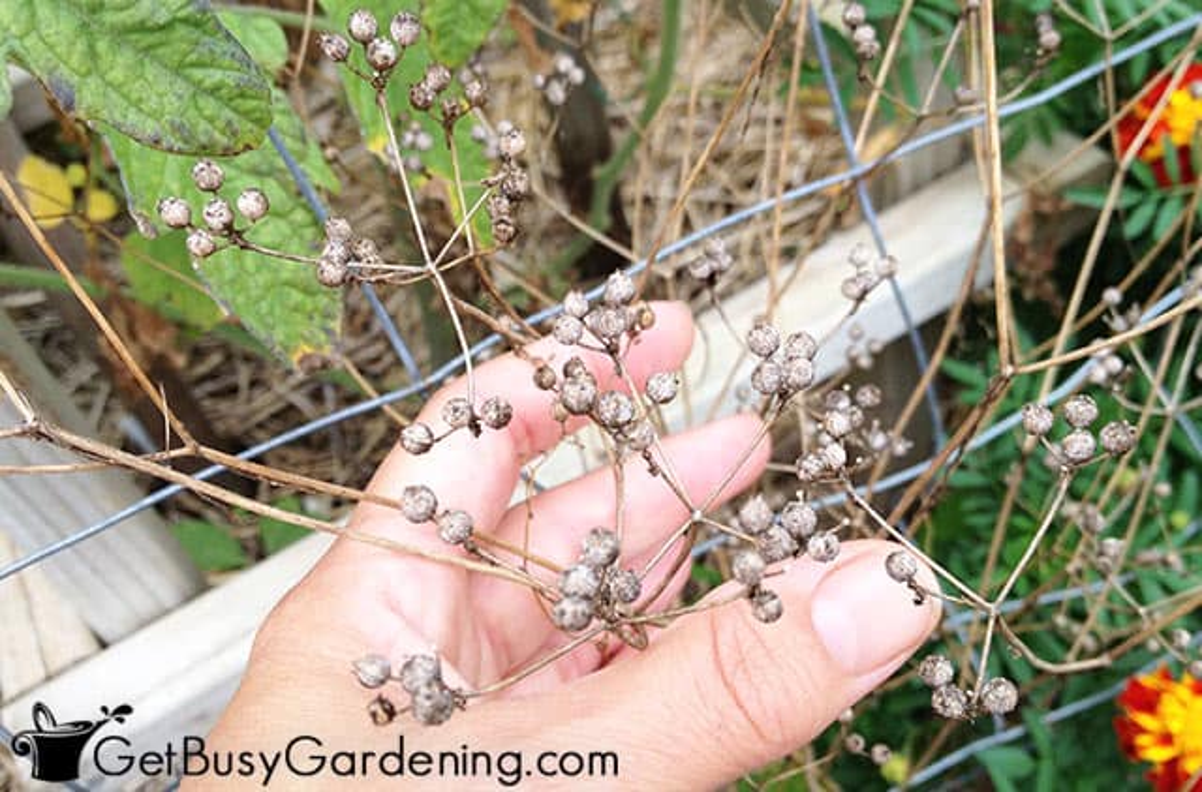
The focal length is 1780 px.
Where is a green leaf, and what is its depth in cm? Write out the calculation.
Pixel: (284, 229)
Edge pixels: (119, 134), (331, 348)
Apparent size = √((331 − 119)² + (348 − 134)²) = 301 px
Real size ≈ 7.5 cm
Distance from the camera = focal length × real size ÷ apparent size = 1780 × 7.5 ÷ 301 = 44.4 cm
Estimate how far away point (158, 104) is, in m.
0.368
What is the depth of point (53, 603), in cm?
54.1
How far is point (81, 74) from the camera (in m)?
0.370
